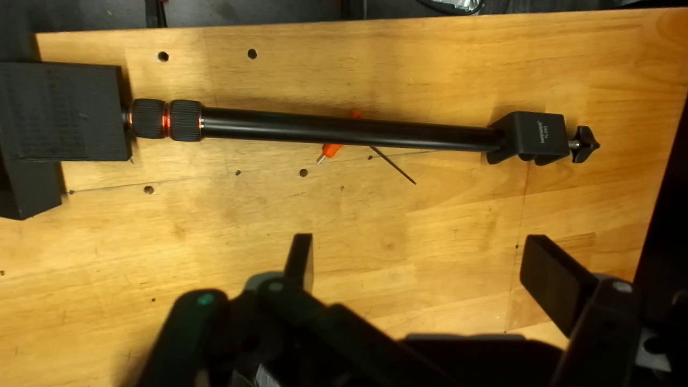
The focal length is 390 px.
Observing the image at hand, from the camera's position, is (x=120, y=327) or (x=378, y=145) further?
(x=120, y=327)

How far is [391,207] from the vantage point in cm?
48.0

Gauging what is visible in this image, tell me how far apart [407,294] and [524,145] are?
0.243 metres

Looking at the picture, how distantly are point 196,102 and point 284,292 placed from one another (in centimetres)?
28.5

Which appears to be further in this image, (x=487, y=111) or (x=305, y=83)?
(x=487, y=111)

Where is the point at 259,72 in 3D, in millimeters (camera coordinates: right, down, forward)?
(-85, -121, 387)

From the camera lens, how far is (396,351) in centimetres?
8.0

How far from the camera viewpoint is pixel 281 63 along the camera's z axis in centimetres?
38.9

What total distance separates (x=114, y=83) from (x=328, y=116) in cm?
19.7

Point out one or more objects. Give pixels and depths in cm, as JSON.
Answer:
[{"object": "black block", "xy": [65, 113], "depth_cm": 32.2}, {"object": "clamp", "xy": [540, 136], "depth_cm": 44.0}, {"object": "black pole", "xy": [344, 130], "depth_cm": 38.8}]

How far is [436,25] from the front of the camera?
0.413 m

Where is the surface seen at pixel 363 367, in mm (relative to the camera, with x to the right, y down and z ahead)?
(3, 34, 79)

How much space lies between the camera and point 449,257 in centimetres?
53.1

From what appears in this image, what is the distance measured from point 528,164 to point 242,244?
36.9 cm

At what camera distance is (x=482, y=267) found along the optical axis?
21.71 inches

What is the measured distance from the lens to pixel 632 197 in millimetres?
572

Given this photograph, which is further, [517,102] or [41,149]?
[517,102]

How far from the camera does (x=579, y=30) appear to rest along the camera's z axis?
0.455m
